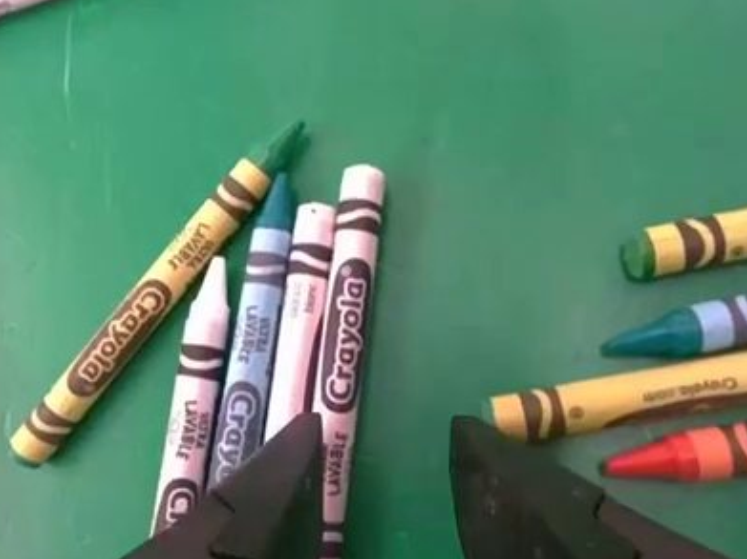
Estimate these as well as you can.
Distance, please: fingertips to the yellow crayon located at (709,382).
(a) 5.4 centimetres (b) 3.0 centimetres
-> a
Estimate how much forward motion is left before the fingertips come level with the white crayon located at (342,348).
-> 1.3 centimetres
